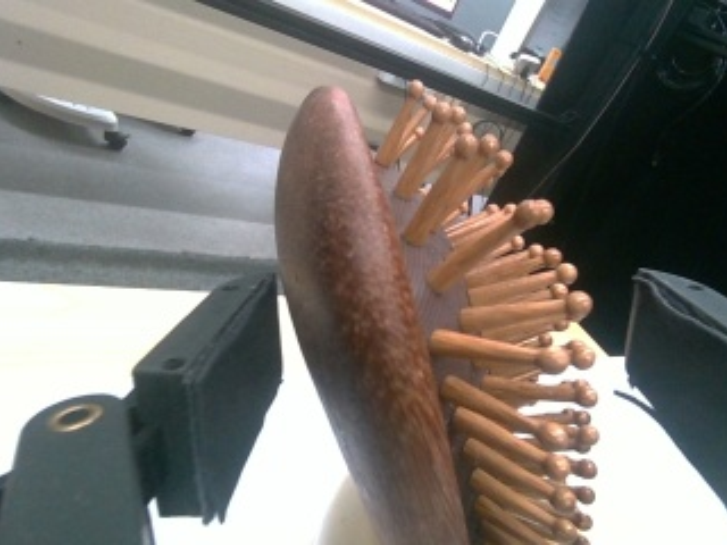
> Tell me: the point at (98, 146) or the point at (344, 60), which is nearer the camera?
The point at (344, 60)
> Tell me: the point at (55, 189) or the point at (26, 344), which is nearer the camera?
The point at (26, 344)
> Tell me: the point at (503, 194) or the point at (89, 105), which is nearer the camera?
The point at (89, 105)
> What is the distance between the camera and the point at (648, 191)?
1.29 m
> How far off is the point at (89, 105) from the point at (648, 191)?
1.42 m
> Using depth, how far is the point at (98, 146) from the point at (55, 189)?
0.31 m
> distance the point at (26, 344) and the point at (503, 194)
1.23 m
